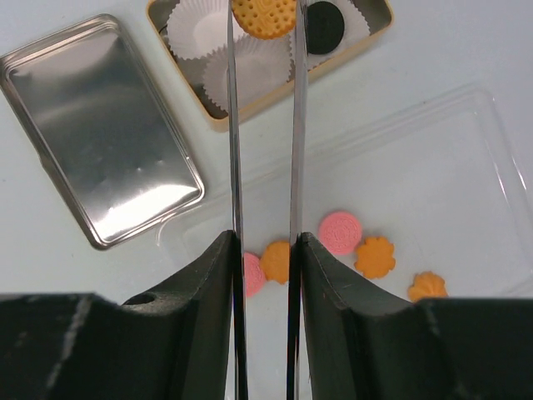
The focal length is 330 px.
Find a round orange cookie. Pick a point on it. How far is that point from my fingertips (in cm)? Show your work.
Where the fingertips would meet: at (267, 239), depth ≈ 14.9 cm
Round orange cookie: at (275, 260), depth ≈ 31.4 cm
Forward = object depth - fingertip depth = 31.4 - 14.9 = 16.5 cm
Right of the fingertips ≈ 0.6 cm
Down from the fingertips ≈ 3.9 cm
Straight-line distance = √(forward² + right² + down²) = √(16.5² + 0.6² + 3.9²) = 17.0 cm
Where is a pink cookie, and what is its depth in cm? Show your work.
Pixel: (341, 229)
Edges: (325, 218), (355, 247)
Apparent size = √((355 - 325)² + (247 - 218)²) = 42 px
True size ≈ 4.3 cm
Depth = focal length · true size / apparent size = 330 · 4.3 / 42 = 33.8 cm
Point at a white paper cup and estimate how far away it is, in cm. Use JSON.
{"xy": [261, 60], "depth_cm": 31.0}
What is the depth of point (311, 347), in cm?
11.1
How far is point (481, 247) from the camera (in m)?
0.355
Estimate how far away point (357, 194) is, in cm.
33.7
